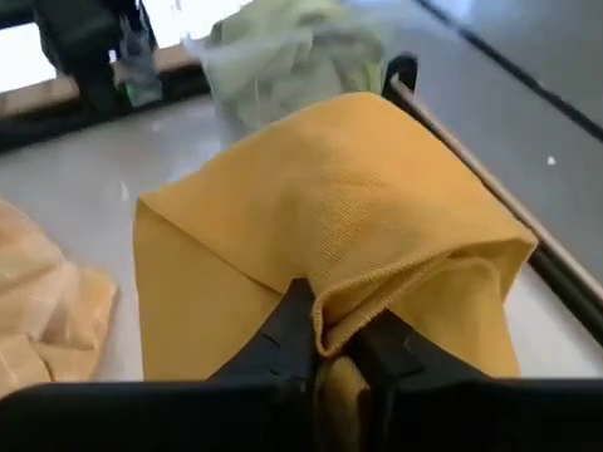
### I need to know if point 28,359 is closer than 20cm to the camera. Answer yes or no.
No

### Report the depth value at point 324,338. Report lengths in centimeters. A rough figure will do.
~8cm

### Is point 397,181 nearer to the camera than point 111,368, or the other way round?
Point 397,181

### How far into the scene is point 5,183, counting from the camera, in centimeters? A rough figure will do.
~52cm

